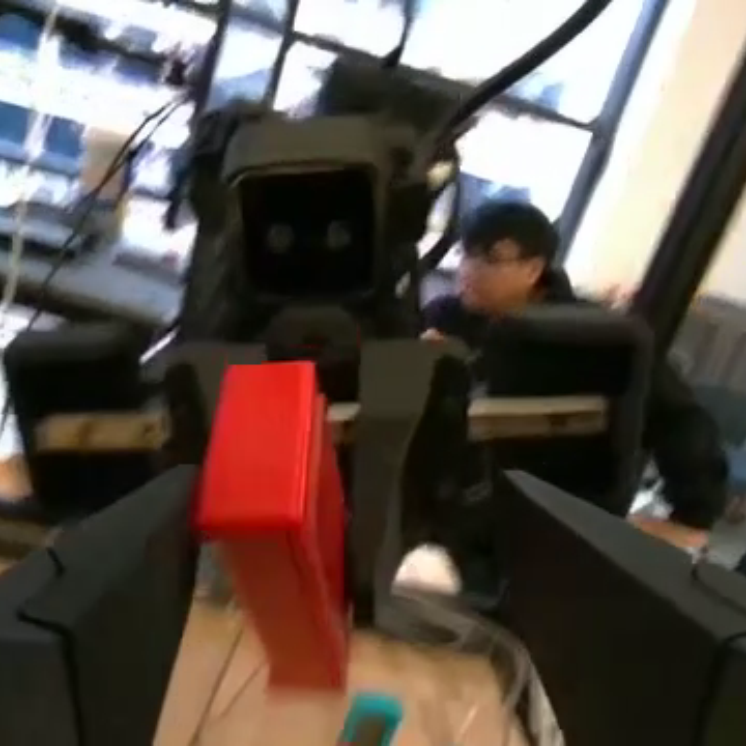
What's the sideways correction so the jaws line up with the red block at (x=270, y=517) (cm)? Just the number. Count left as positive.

+1.2

